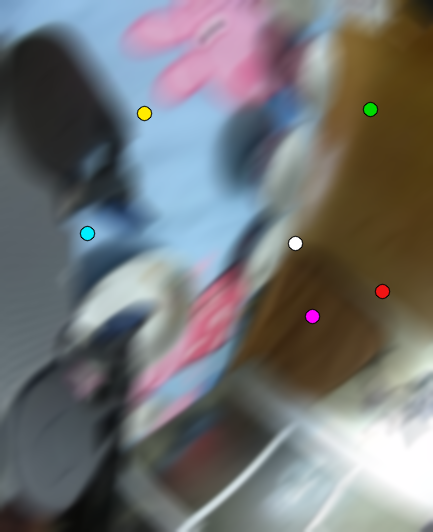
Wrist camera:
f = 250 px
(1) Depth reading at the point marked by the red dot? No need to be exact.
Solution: 37 centimeters
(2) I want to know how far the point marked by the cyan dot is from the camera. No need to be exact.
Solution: 13 centimeters
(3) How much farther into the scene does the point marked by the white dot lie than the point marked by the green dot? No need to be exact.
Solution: 19 centimeters
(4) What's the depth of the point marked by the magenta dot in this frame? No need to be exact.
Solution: 48 centimeters
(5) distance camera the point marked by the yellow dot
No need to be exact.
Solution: 12 centimeters
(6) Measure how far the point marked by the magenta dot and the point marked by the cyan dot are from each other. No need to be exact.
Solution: 47 centimeters
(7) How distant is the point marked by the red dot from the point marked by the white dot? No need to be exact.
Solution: 19 centimeters
